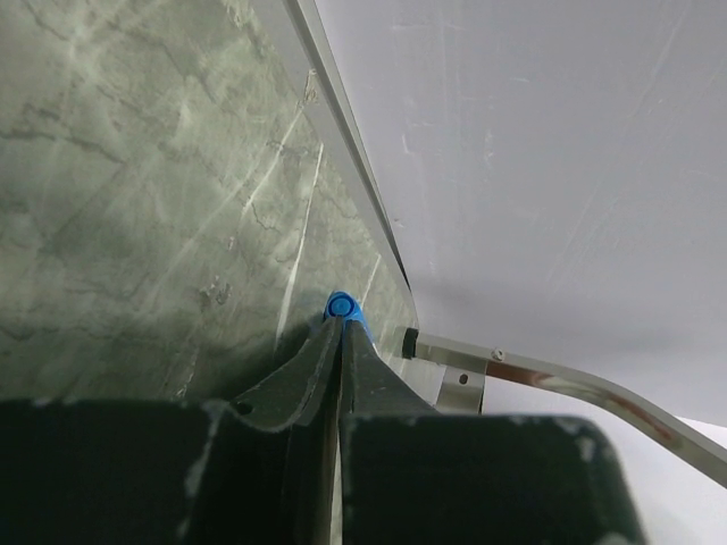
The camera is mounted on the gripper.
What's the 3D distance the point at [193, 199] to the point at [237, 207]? 1.5 cm
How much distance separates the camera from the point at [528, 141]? 18.9 cm
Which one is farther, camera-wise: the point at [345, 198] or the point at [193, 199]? The point at [345, 198]
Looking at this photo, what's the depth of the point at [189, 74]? 7.5 cm
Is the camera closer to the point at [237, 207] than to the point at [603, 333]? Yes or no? Yes
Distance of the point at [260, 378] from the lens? 11.7 cm
